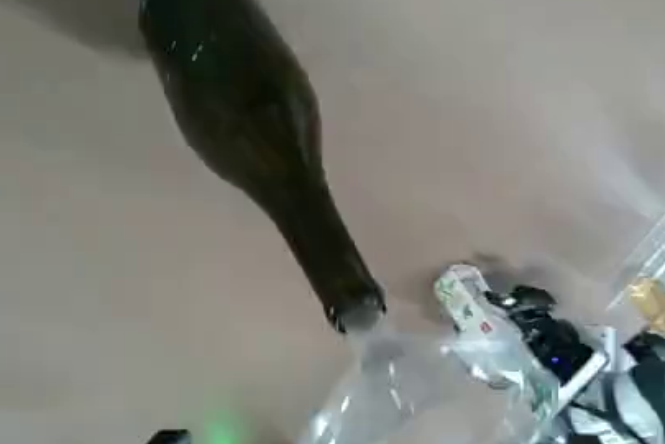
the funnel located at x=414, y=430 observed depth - 28.3 cm
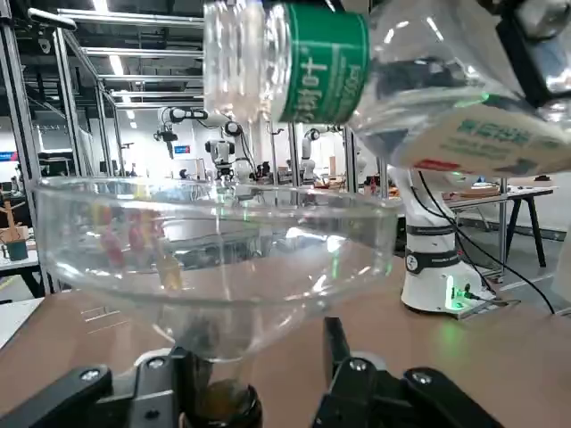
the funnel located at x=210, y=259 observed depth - 9.6 cm
